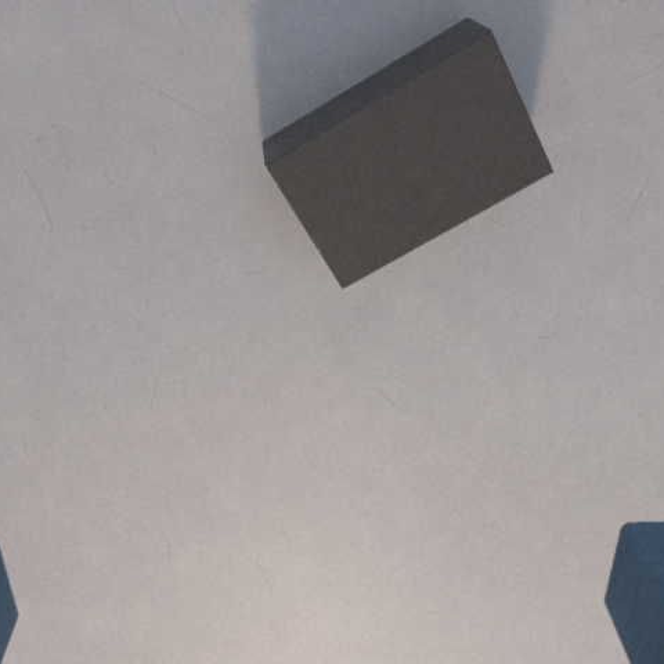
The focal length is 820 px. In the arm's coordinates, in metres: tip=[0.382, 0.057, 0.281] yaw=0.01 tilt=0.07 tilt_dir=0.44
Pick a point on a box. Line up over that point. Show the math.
Box: at (408, 152)
Spot straight below the gripper: (257, 111)
Error right in the picture ≈ 0.055 m
Error up in the picture ≈ -0.010 m
Picture right, in the arm's axes = (cos(yaw), sin(yaw)) = (cos(0.01), sin(0.01)) = (1.000, 0.010)
Picture up, in the arm's axes = (-sin(yaw), cos(yaw)) = (-0.010, 1.000)
Move = error right × picture right + error up × picture up = 0.055 × (1.000, 0.010) + (-0.010) × (-0.010, 1.000) = (0.055, -0.009) m
New position = tip + move = (0.382, 0.057) + (0.055, -0.009) = (0.437, 0.048) m
Length of the move = √(0.055² + (-0.009)²) = 0.056 m
Lined up before moving (within 0.02 m)? 0.056 ≥ 0.02, so no
